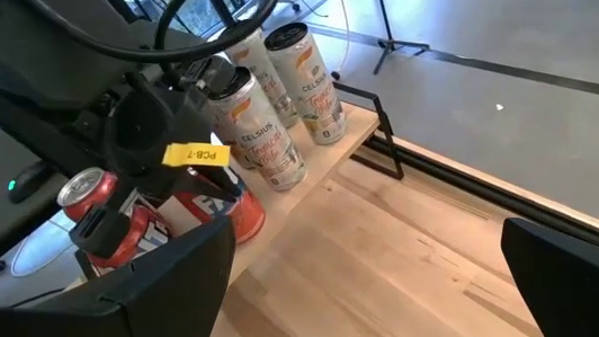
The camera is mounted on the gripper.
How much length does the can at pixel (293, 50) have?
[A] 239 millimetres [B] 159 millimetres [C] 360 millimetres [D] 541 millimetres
B

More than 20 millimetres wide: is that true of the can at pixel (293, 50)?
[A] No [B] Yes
B

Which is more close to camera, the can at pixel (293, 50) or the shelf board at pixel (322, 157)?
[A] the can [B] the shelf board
A

